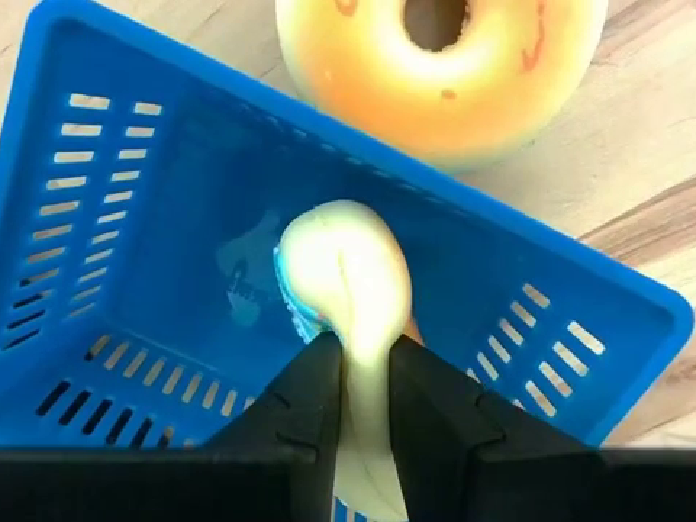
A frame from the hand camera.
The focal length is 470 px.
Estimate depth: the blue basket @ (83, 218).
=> 0.126 m
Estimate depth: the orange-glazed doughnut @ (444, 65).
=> 0.115 m
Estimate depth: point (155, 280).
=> 0.163 m
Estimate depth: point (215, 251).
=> 0.160 m
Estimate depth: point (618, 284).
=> 0.102 m
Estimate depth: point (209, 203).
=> 0.154 m
